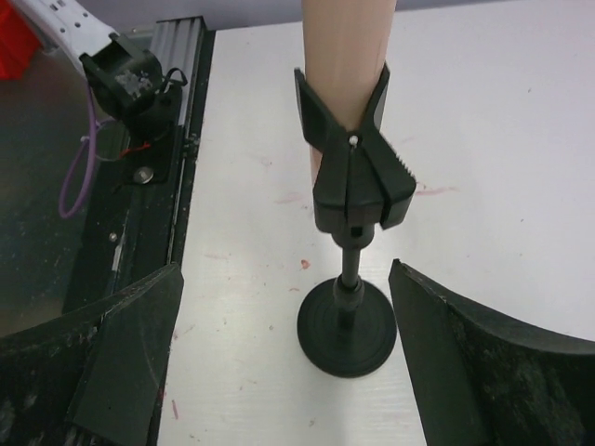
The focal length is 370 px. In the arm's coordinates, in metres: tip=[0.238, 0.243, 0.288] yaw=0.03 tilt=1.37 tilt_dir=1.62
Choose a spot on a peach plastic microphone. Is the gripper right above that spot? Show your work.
Peach plastic microphone: at (346, 32)
Where the gripper would land: (316, 365)
Gap right in the image ≈ 0.028 m
Gap up in the image ≈ 0.065 m
Image right, in the arm's axes = (cos(yaw), sin(yaw)) = (cos(0.03), sin(0.03)) = (1.000, 0.030)
Image up, in the arm's axes = (-sin(yaw), cos(yaw)) = (-0.030, 1.000)
Move = gap right × image right + gap up × image up = 0.028 × (1.000, 0.030) + 0.065 × (-0.030, 1.000) = (0.026, 0.066) m
New position = tip + move = (0.238, 0.243) + (0.026, 0.066) = (0.264, 0.309) m
Length of the move = √(0.026² + 0.066²) = 0.071 m
Lined up (within 0.02 m)? 0.071 ≥ 0.02, so no
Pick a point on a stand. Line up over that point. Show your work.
Stand: at (364, 188)
Where the gripper would land: (316, 365)
Gap right in the image ≈ 0.033 m
Gap up in the image ≈ 0.024 m
Image right, in the arm's axes = (cos(yaw), sin(yaw)) = (cos(0.03), sin(0.03)) = (1.000, 0.030)
Image up, in the arm's axes = (-sin(yaw), cos(yaw)) = (-0.030, 1.000)
Move = gap right × image right + gap up × image up = 0.033 × (1.000, 0.030) + 0.024 × (-0.030, 1.000) = (0.032, 0.025) m
New position = tip + move = (0.238, 0.243) + (0.032, 0.025) = (0.270, 0.268) m
Length of the move = √(0.032² + 0.025²) = 0.041 m
Lined up to begin with (within 0.02 m)? 0.041 ≥ 0.02, so no
